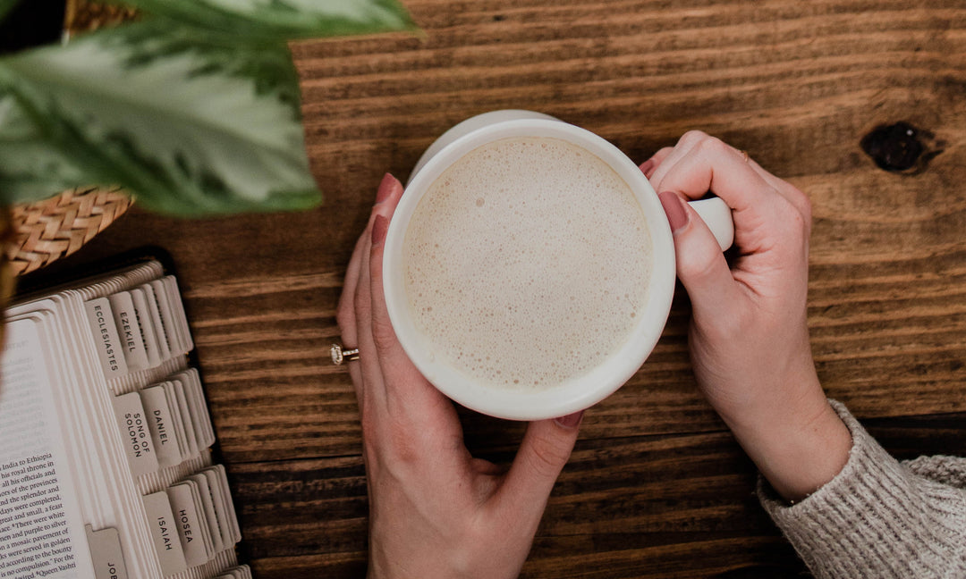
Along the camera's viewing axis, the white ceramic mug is 23.1 centimeters out.
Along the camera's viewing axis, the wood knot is 29.7 centimeters out.
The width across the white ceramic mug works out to 9.8 centimeters.
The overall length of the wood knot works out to 3.4 centimeters.
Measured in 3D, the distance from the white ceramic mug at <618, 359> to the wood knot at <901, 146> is 16.7 centimeters.
